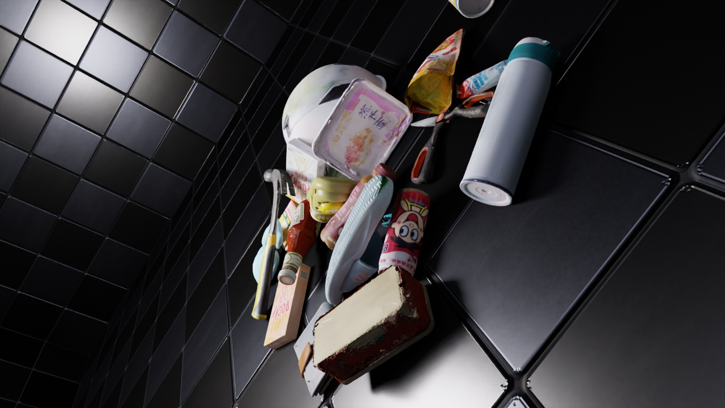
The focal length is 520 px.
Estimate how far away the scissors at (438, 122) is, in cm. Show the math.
Edges: (490, 89), (411, 181)
Actual size parallel to the image plane ≈ 19.9 cm
Size in pixels = √((490 − 411)² + (181 − 89)²) = 121 px
Depth = focal length × actual size / size in pixels = 520 × 19.9 / 121 = 85.5 cm
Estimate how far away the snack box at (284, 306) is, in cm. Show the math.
Edges: (301, 263), (284, 345)
Actual size parallel to the image plane ≈ 16.4 cm
Size in pixels = √((301 − 284)² + (345 − 263)²) = 84 px
Depth = focal length × actual size / size in pixels = 520 × 16.4 / 84 = 101.5 cm
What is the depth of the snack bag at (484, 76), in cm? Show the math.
Edges: (456, 89), (506, 64)
Actual size parallel to the image plane ≈ 8.4 cm
Size in pixels = √((506 − 456)² + (89 − 64)²) = 56 px
Depth = focal length × actual size / size in pixels = 520 × 8.4 / 56 = 78.0 cm
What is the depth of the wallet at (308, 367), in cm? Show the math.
Edges: (322, 303), (319, 395)
Actual size parallel to the image plane ≈ 14.8 cm
Size in pixels = √((322 − 319)² + (395 − 303)²) = 92 px
Depth = focal length × actual size / size in pixels = 520 × 14.8 / 92 = 83.7 cm
